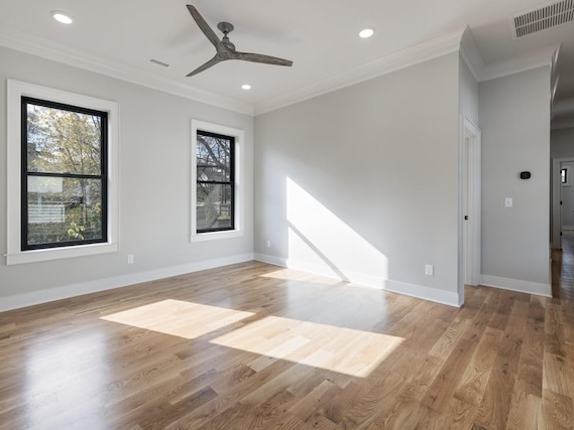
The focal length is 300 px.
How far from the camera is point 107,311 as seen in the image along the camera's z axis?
3.06m

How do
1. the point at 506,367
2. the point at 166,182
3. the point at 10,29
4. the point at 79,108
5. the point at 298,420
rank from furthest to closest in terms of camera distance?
1. the point at 166,182
2. the point at 79,108
3. the point at 10,29
4. the point at 506,367
5. the point at 298,420

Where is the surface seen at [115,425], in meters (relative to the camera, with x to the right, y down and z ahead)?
(-0.89, 1.09, 1.52)

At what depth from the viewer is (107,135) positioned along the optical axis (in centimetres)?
383

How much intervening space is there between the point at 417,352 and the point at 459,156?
7.01ft

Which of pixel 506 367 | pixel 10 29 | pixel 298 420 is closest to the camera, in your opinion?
pixel 298 420

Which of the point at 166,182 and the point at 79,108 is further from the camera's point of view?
the point at 166,182

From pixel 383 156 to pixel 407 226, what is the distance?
3.05ft

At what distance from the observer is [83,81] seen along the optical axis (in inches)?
140

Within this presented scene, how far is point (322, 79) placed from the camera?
4.34 metres

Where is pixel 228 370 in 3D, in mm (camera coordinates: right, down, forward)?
(-407, 1074, 2058)

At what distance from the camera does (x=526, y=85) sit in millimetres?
3806

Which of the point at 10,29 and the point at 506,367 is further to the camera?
the point at 10,29

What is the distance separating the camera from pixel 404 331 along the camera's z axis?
2.68 m

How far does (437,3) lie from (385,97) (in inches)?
46.7

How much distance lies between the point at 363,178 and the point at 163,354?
310 cm

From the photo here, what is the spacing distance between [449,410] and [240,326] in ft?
5.61

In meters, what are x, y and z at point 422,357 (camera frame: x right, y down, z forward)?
(1.00, 1.06, 2.24)

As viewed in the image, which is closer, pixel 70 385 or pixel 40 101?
pixel 70 385

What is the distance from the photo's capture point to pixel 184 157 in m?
4.58

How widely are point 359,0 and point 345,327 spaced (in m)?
2.93

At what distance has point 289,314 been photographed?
3.05 m

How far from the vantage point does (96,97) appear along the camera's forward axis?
365 cm
